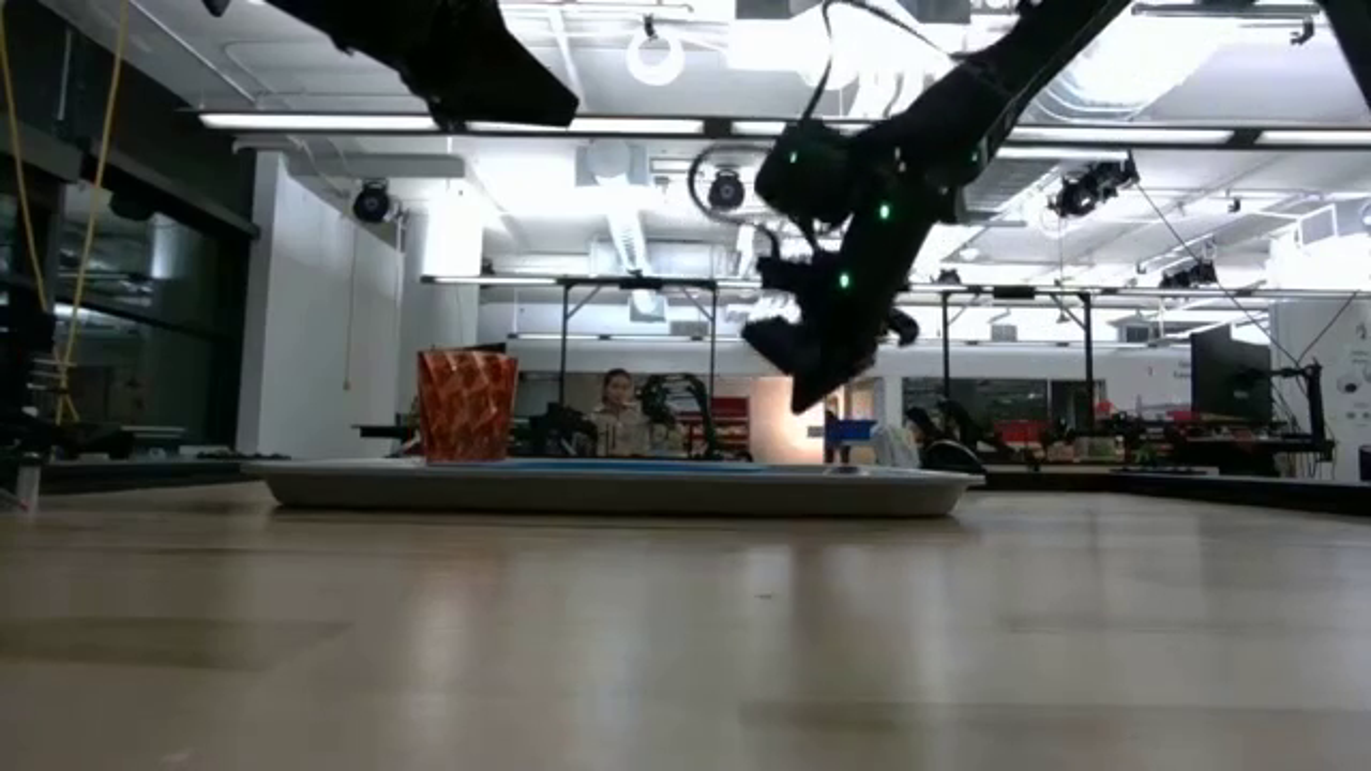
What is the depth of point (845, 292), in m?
0.532
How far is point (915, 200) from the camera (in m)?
0.488
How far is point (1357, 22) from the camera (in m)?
0.414
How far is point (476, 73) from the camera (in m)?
0.404
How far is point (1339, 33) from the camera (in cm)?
43.2
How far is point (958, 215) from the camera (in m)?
0.485
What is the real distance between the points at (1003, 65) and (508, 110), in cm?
33.8
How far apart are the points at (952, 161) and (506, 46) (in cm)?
30.2
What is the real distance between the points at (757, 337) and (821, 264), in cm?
8.5
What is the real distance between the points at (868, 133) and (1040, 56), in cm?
12.0
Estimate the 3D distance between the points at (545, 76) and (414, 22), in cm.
9.6
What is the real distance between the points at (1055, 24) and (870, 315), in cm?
22.8
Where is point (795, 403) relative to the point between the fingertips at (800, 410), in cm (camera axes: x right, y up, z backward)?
-0.5, 0.6, 0.6
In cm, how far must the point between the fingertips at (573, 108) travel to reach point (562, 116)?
1.3
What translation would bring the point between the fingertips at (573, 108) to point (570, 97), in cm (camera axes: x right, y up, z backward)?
0.1, 0.0, 1.7
